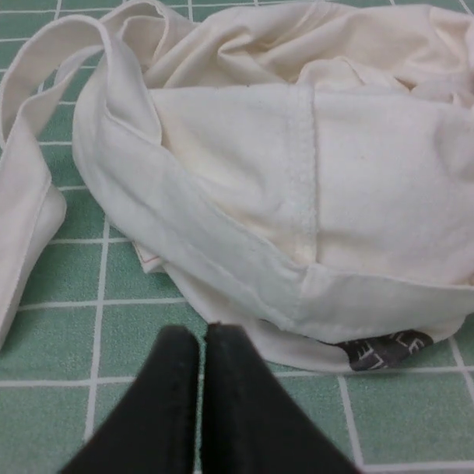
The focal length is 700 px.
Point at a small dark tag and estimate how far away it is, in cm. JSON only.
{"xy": [384, 350], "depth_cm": 26.6}
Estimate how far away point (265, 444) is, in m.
0.08
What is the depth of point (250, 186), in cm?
25.2
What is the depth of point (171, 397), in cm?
9.0
